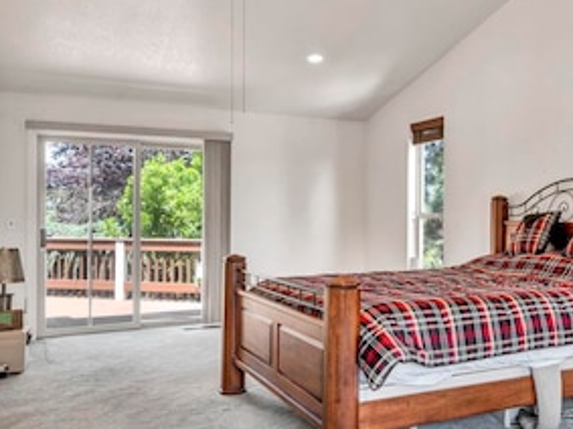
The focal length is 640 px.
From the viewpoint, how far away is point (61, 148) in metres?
6.91

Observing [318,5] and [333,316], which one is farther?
[318,5]

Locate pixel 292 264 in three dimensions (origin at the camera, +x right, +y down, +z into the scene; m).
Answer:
(0.10, 0.57, 7.50)

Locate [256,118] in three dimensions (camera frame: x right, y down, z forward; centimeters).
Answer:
(-30, -107, 738)

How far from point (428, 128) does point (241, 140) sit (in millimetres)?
2120

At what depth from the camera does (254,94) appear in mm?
6791

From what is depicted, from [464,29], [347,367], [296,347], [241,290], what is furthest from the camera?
[464,29]

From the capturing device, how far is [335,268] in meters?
7.65

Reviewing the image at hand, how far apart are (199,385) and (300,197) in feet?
10.6

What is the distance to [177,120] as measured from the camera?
7.08 meters

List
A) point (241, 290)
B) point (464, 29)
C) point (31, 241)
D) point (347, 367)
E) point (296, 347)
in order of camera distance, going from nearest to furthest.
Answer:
point (347, 367) → point (296, 347) → point (241, 290) → point (464, 29) → point (31, 241)

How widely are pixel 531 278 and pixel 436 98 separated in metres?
2.82

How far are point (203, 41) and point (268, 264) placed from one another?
2751mm

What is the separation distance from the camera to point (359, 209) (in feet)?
25.3

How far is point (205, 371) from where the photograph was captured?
5.12m

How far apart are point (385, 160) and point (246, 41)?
2.33 meters

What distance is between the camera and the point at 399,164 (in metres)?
6.91

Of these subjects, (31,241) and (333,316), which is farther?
(31,241)

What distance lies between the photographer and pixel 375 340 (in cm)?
284

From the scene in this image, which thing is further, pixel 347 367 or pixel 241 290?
pixel 241 290

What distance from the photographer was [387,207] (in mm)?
7171

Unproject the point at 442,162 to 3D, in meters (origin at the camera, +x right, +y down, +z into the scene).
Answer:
(1.54, -0.51, 6.18)

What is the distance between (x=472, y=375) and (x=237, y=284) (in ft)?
6.15
